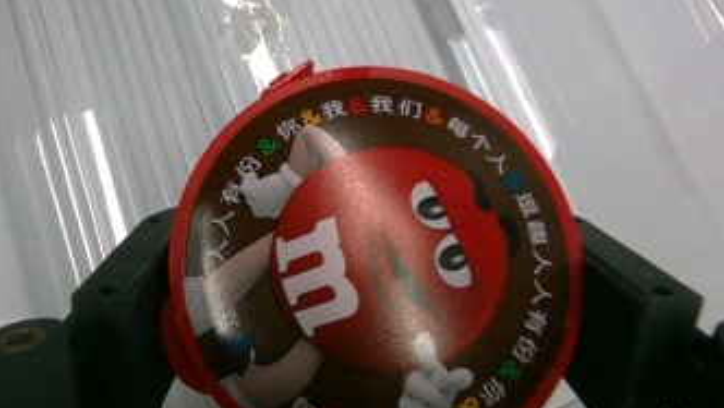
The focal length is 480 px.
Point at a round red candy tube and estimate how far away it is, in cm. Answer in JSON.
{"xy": [376, 313], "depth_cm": 6.1}
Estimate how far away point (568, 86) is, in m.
0.177
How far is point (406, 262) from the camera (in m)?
0.063
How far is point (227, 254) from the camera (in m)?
0.063
